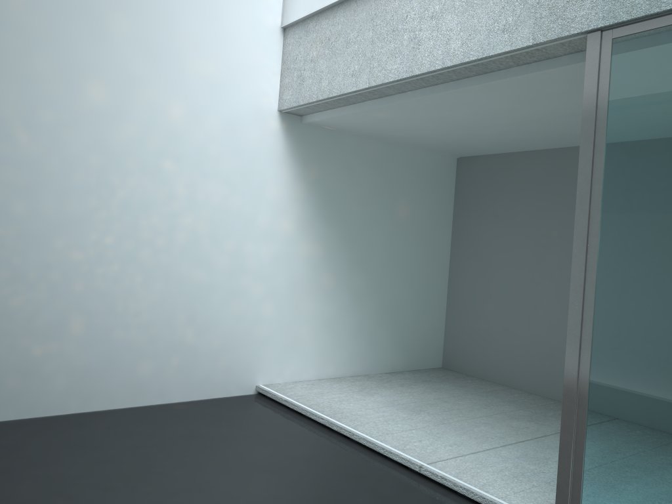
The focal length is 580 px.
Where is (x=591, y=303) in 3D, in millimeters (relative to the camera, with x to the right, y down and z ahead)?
(1021, 286, 2323)

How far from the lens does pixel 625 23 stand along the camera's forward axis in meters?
2.29

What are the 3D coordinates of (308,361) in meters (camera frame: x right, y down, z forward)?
(-0.21, 1.02, 4.58)

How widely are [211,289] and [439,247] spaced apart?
2309 millimetres

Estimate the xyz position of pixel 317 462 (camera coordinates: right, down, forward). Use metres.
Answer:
(-0.10, 1.21, 3.05)

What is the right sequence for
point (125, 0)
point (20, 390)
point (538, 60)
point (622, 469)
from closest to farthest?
point (622, 469), point (538, 60), point (20, 390), point (125, 0)

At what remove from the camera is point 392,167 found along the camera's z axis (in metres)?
5.05

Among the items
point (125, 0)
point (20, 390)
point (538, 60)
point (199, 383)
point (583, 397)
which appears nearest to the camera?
point (583, 397)

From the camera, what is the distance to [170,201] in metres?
3.87

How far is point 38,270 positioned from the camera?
3.40 m

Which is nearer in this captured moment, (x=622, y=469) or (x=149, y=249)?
(x=622, y=469)

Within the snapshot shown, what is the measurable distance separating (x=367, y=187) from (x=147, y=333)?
6.95 ft

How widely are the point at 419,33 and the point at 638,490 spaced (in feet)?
7.82

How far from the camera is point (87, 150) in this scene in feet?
11.6

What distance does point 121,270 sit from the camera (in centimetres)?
369

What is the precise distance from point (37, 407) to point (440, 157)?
3.79 metres

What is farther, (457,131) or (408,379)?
(408,379)

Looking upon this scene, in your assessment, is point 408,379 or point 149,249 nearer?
point 149,249

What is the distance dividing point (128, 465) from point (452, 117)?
285 centimetres

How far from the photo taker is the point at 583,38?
2477 mm

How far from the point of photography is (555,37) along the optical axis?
251 centimetres

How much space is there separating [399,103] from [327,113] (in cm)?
72

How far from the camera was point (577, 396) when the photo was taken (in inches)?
92.2
